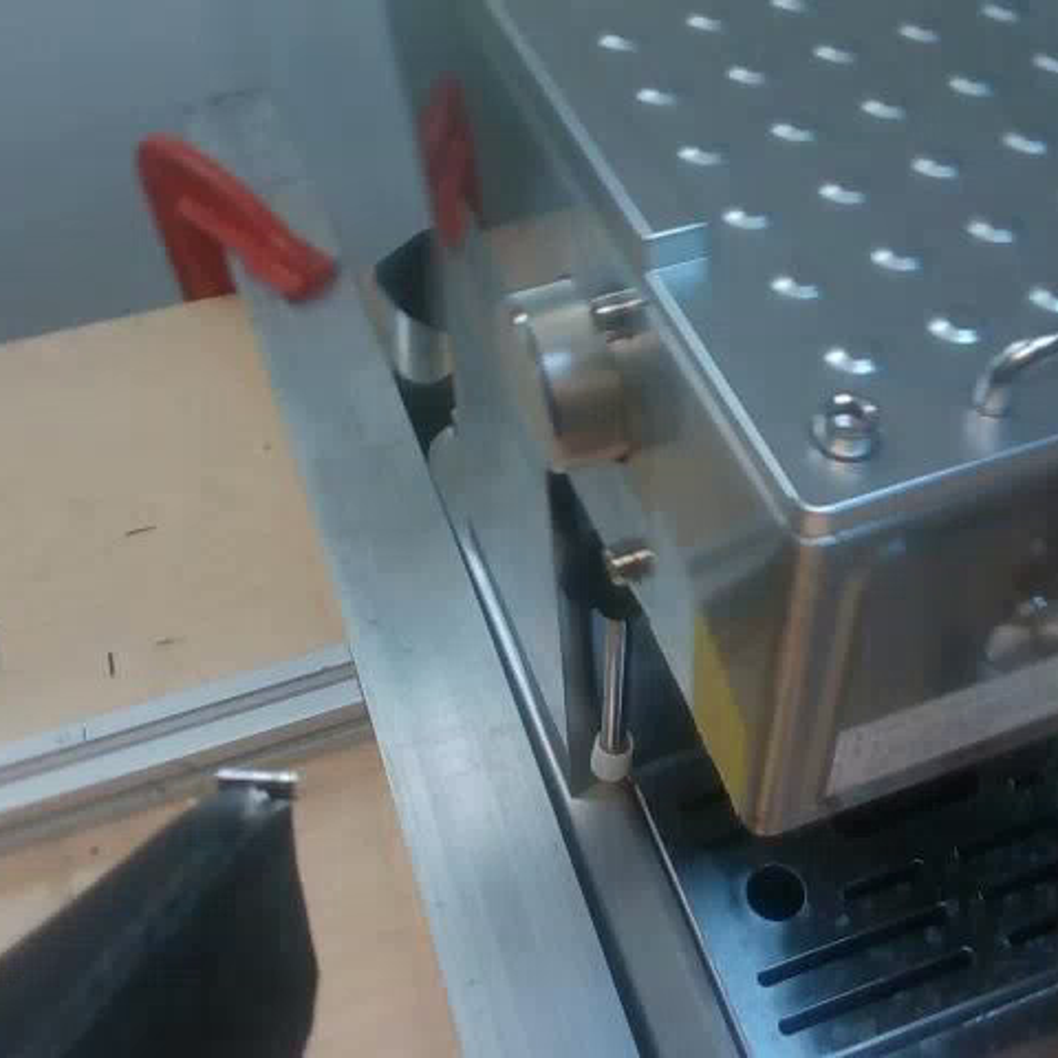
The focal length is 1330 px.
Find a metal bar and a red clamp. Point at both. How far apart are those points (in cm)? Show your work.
Metal bar: pixel (523, 964), depth ≈ 42.4 cm
Red clamp: pixel (206, 208), depth ≈ 61.4 cm
Gap in the image plane ≈ 33.1 cm
Depth gap = 61.4 - 42.4 = 19.0 cm
Distance = √(gap in the image plane² + depth gap²) = √(33.1² + 19.0²) = 38.2 cm
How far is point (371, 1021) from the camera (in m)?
0.465
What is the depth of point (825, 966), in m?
0.420
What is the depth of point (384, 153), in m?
0.689
